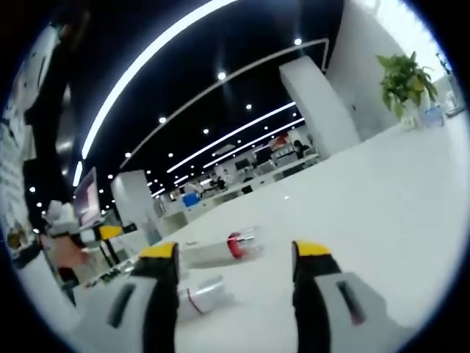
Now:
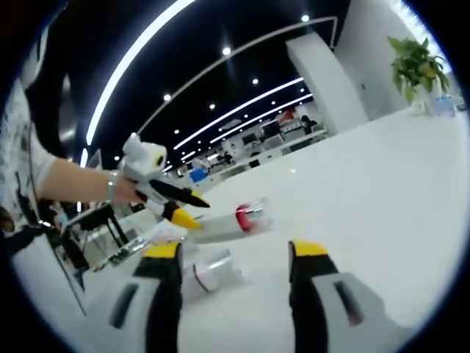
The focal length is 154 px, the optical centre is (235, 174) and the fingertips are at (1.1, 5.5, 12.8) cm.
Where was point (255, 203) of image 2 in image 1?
[247, 231]
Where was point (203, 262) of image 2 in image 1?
[197, 286]
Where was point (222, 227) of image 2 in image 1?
[214, 254]
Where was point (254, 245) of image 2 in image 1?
[246, 270]
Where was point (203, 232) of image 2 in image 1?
[196, 258]
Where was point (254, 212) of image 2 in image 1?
[245, 240]
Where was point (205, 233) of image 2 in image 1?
[198, 259]
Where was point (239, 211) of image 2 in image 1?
[231, 239]
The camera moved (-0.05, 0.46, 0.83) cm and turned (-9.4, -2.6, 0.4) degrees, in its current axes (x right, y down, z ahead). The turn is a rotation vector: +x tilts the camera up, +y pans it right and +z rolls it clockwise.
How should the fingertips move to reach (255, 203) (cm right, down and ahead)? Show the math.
Match in image 1: (247, 231)
Lens distortion: small
Without the rotation = (247, 231) rotated by (9.4, 2.6, -0.4) degrees = (254, 204)
Shift in x = 254 - 255 = -1 px, too small to triangulate
Depth ~ 23.0 cm
Right of the camera = (x - centre x) * depth / focal length = (255 - 235) * 23.0 / 154 = 3.0 cm
Down from the camera = (y - centre y) * depth / focal length = (203 - 174) * 23.0 / 154 = 4.3 cm
From the fingertips = (right, down, depth) - fingertips = (3.0, 4.3, 23.0) - (1.1, 5.5, 12.8) = (1.9, -1.2, 10.2) cm
Would the fingertips close on that exact spot? no
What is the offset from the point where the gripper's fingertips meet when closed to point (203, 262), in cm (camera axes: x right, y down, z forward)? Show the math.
Match in image 1: (197, 286)
Lens distortion: too large to triangulate
Depth ~ 13.4 cm
Right of the camera ~ -3.2 cm
Down from the camera ~ 8.9 cm
From the fingertips = (right, down, depth) - fingertips = (-3.2, 8.9, 13.4) - (1.1, 5.5, 12.8) = (-4.3, 3.4, 0.6) cm
Would the fingertips close on that exact spot? no
